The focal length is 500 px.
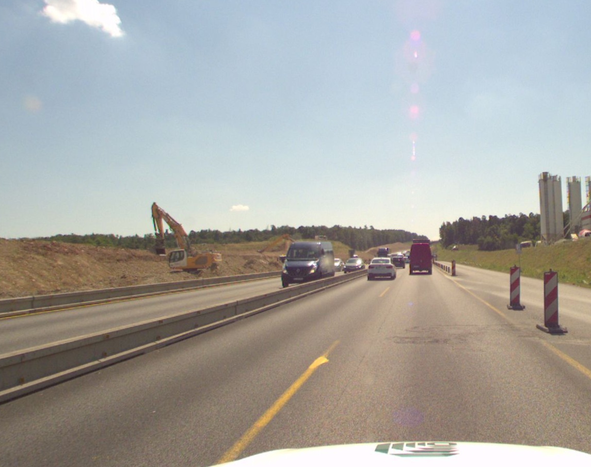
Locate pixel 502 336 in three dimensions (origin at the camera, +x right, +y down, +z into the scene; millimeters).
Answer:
(3940, 1921, 8840)

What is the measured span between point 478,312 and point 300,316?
15.9 feet

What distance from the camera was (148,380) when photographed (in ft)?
22.6

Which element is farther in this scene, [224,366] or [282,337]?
[282,337]

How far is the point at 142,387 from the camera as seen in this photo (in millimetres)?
6736

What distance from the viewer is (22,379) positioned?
6.54m

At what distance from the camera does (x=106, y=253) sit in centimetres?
7218

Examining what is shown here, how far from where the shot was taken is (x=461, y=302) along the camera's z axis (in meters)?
15.6

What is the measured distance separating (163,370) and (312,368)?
2.03 metres

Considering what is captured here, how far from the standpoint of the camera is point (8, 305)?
53.8 feet

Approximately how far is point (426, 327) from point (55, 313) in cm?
1206

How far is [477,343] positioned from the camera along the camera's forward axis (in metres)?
8.13

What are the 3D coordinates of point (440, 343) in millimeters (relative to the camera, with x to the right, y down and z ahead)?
(2511, 1872, 8208)

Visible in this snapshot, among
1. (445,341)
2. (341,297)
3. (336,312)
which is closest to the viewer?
(445,341)

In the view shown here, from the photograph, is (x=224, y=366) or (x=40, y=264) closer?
(x=224, y=366)

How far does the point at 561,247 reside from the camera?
45.7 meters

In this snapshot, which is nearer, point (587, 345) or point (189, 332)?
point (587, 345)

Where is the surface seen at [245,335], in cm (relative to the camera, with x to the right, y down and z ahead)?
(-88, 204, 1054)

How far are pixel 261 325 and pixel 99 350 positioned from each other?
441 cm

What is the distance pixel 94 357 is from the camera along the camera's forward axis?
7.83m

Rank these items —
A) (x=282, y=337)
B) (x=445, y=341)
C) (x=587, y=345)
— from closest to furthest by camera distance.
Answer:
1. (x=587, y=345)
2. (x=445, y=341)
3. (x=282, y=337)

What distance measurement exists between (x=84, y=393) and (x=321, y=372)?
2.73 metres

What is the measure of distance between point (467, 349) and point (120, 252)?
72957 millimetres
